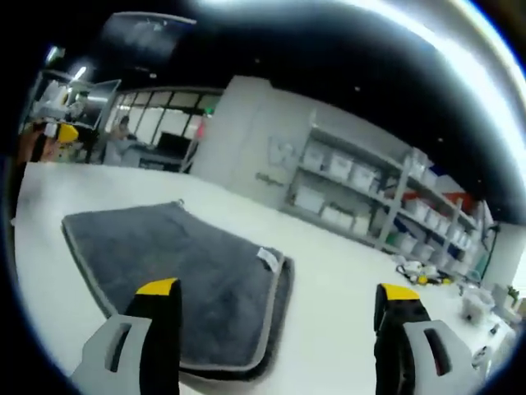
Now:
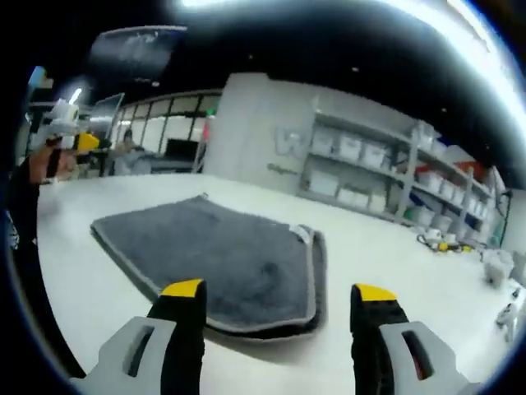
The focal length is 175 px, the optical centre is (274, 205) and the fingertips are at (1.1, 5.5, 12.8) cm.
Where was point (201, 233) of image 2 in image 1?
[168, 245]
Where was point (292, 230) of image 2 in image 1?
[260, 256]
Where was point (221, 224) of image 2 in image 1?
[189, 237]
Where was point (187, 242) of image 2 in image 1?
[152, 253]
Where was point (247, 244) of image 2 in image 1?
[211, 264]
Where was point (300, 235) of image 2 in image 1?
[268, 262]
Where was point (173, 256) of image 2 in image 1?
[135, 267]
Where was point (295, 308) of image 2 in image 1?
[243, 348]
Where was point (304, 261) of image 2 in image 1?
[266, 292]
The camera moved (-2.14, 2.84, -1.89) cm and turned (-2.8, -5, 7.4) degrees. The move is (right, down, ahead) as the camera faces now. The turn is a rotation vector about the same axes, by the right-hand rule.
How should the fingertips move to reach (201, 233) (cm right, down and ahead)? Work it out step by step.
In image 1: (168, 245)
Lens distortion: too large to triangulate
Depth by eye ≈ 28.0 cm
Right of the camera ≈ -12.5 cm
Down from the camera ≈ 4.7 cm
Offset = (right, down, depth) - fingertips = (-12.5, 4.7, 28.0) - (1.1, 5.5, 12.8) = (-13.6, -0.8, 15.2) cm
Is that point where the fingertips would close? no
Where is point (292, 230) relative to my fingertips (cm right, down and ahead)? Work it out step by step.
In image 1: (260, 256)
Lens distortion: small
Without the rotation = (260, 256) rotated by (2.8, 5, -7.4) degrees = (281, 247)
Parallax in y = 247 - 230 = 17 px
Pixels from centre = 247 - 205 = 42 px
Depth = (focal length · move down - pixels from centre · move ahead) / parallax = (175 · 2.84 - 42 · (-1.89)) / 17 = (497 - (-79.38)) / 17 = 576.38 / 17 = 33.9 cm
Right of the camera = (x - centre x) · depth / focal length = (292 - 274) · 33.9 / 175 = 3.5 cm
Down from the camera = (y - centre y) · depth / focal length = (230 - 205) · 33.9 / 175 = 4.8 cm
Offset = (right, down, depth) - fingertips = (3.5, 4.8, 33.9) - (1.1, 5.5, 12.8) = (2.4, -0.7, 21.1) cm
Is that point where the fingertips would close? no
